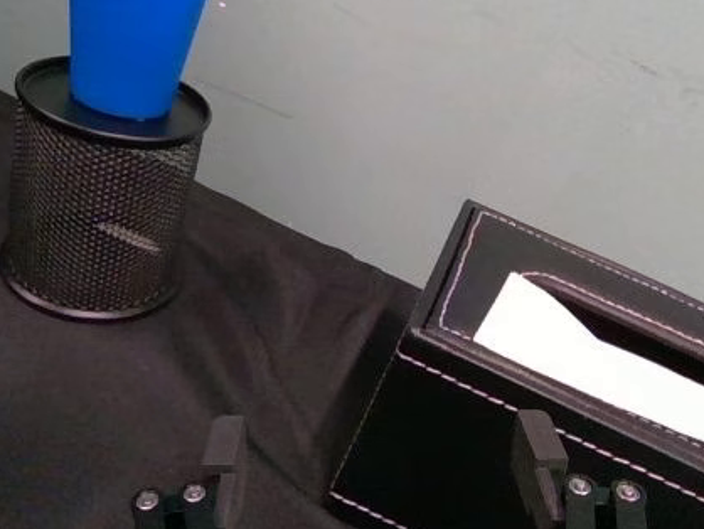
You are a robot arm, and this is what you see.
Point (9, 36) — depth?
~78.2 cm.

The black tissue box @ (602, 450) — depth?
~21.7 cm.

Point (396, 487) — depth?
~25.4 cm.

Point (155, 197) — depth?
~28.5 cm.

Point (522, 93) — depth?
~64.8 cm.

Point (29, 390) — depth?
~26.7 cm.

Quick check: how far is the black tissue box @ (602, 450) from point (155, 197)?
~19.9 cm.

